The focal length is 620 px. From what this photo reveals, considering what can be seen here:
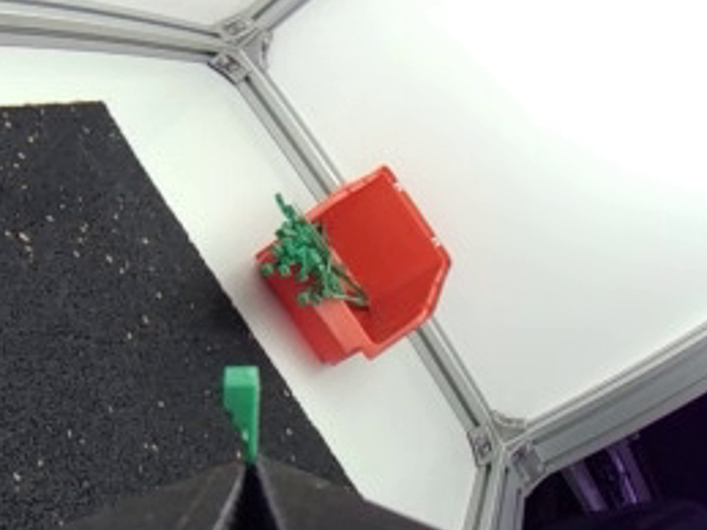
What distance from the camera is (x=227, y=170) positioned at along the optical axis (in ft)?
2.226

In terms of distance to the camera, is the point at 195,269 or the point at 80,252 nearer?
the point at 80,252

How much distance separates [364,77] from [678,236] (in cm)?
48.2

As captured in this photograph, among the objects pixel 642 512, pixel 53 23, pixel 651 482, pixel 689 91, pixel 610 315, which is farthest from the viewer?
pixel 651 482

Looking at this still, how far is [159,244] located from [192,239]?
67 mm

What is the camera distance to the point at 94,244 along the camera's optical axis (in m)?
0.411

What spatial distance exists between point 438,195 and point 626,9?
0.373 m

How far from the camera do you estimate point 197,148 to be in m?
0.648

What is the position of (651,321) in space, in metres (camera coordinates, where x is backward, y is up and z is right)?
(-0.800, -0.070, 0.422)

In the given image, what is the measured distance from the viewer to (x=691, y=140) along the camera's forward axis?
73.3 centimetres

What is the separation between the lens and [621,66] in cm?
73.9

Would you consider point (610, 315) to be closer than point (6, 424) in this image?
No

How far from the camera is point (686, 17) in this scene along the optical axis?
69.7 centimetres

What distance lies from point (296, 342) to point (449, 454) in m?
0.302

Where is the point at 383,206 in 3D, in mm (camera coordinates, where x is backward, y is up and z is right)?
(-746, 71, 37)

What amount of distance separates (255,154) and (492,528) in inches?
21.46

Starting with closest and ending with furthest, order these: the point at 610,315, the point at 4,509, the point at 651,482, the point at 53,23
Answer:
the point at 4,509
the point at 53,23
the point at 610,315
the point at 651,482

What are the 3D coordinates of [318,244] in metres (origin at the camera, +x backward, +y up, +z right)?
(-0.534, 0.018, -0.030)

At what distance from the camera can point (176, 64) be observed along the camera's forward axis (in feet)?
2.399

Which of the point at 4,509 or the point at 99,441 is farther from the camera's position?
the point at 99,441

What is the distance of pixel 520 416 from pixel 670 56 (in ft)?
1.811

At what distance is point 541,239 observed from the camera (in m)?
0.821

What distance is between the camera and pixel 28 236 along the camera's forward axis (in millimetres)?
359
